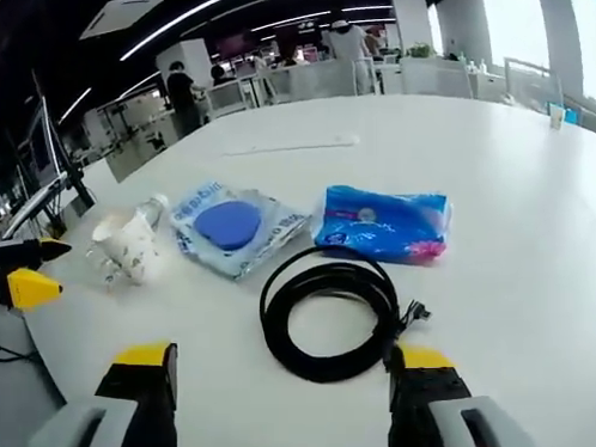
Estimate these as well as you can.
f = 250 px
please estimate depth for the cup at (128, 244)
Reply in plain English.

I'd estimate 23.5 cm.

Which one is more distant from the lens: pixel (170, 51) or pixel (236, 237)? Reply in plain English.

I think pixel (170, 51).

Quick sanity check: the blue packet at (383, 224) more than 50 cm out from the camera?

No.

